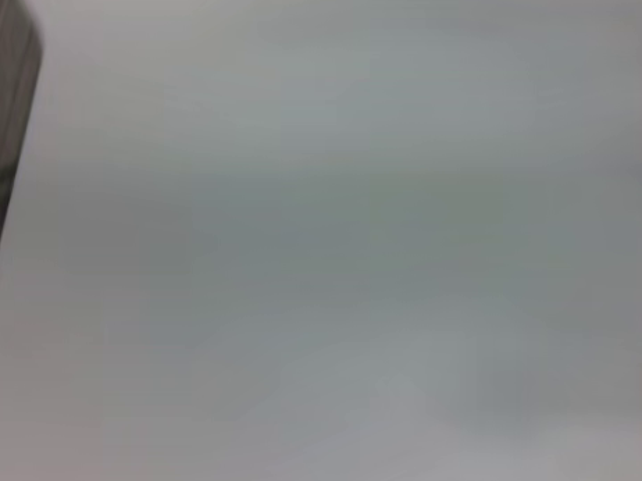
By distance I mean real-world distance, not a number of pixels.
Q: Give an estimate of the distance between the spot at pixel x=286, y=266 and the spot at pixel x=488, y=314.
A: My estimate is 80 millimetres.
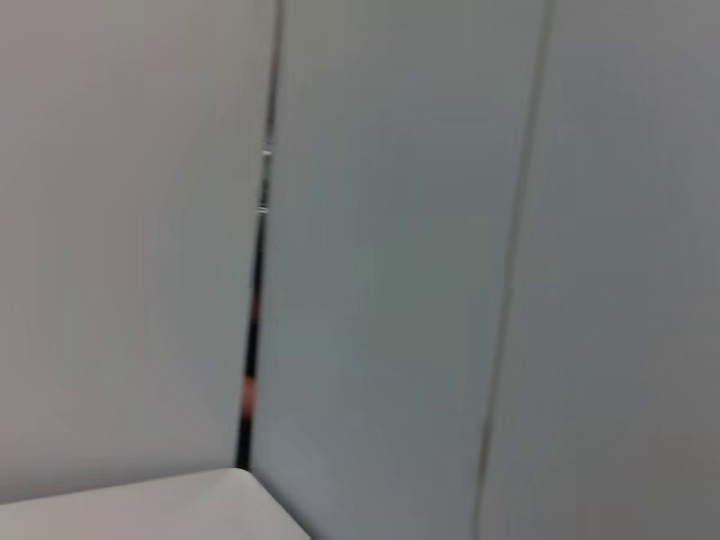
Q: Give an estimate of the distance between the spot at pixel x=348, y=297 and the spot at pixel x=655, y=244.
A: My estimate is 318 millimetres.
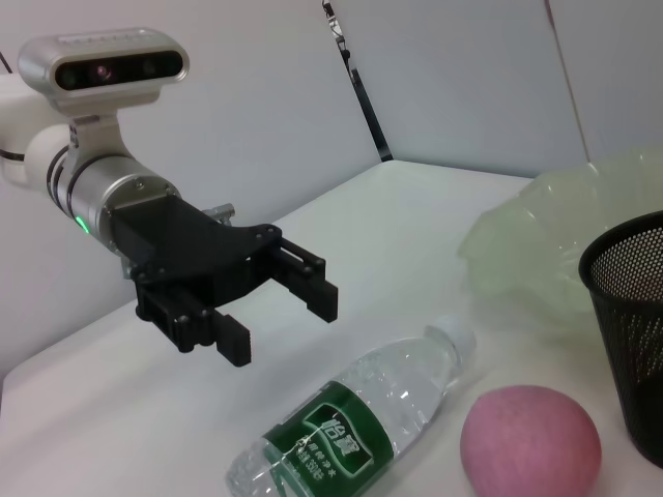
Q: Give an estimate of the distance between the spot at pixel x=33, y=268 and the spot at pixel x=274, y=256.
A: My estimate is 567 millimetres.
